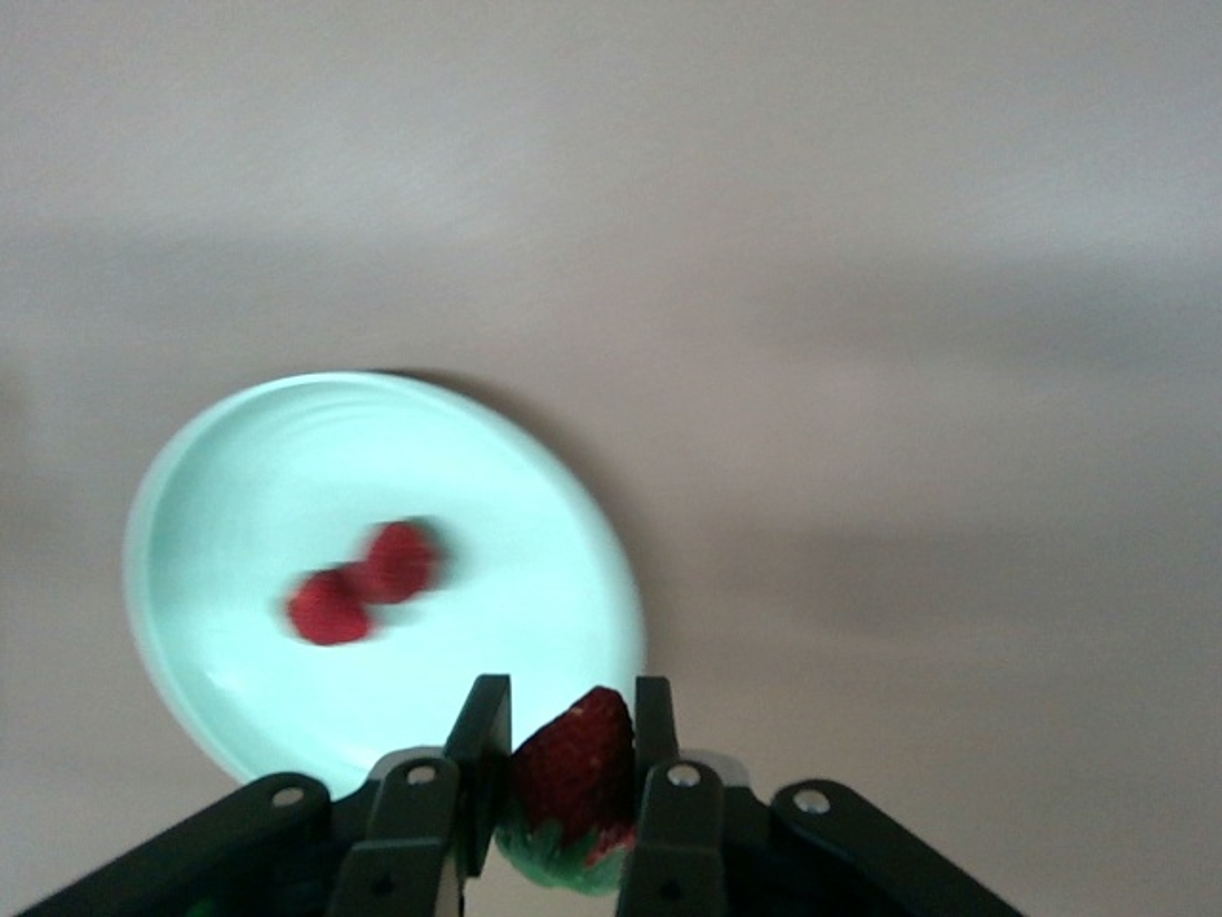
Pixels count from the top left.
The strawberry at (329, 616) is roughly 1 inch across.
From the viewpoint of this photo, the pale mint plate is 11 inches away.
